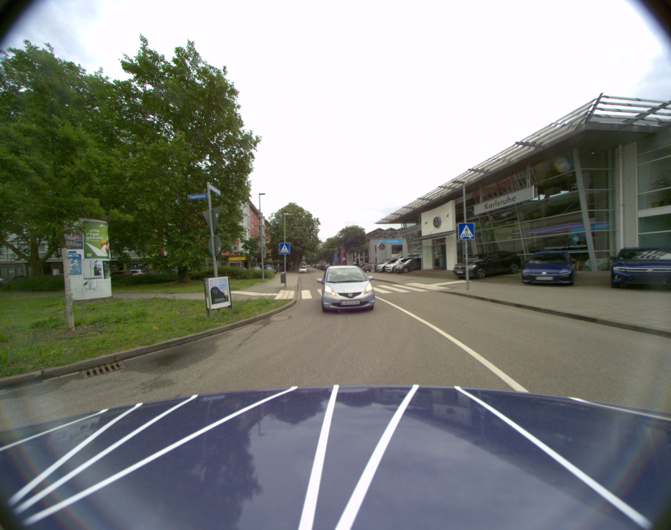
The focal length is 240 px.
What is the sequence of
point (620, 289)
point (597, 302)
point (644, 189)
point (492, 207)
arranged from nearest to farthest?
point (597, 302), point (620, 289), point (644, 189), point (492, 207)

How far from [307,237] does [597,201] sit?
46.7 m

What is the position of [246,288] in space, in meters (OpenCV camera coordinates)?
(-6.26, 1.48, 16.39)

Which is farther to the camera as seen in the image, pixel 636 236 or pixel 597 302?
pixel 636 236

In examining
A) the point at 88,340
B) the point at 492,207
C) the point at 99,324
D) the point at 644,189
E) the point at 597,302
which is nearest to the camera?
the point at 88,340

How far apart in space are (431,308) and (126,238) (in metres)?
27.9

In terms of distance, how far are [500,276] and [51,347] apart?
2001 centimetres

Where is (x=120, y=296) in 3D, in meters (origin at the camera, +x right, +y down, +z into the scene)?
(-14.11, 1.87, 15.37)

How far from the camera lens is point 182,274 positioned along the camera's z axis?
72.8 feet

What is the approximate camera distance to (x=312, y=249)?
207ft

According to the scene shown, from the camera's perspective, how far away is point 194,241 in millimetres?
19610

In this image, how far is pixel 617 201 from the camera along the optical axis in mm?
12593

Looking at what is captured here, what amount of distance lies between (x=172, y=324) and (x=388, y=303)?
23.9ft

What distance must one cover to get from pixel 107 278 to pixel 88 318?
386cm

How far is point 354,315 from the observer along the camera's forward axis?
25.2 ft

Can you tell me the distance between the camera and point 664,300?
7.32 m

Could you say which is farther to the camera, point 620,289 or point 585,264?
point 585,264

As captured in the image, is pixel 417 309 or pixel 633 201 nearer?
pixel 417 309

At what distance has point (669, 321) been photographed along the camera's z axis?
537 cm

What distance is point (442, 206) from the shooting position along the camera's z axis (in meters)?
22.2

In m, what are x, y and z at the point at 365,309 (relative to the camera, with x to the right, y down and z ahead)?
(0.89, 1.30, 7.38)

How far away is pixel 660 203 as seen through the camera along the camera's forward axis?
39.1 ft

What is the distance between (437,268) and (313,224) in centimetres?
3750
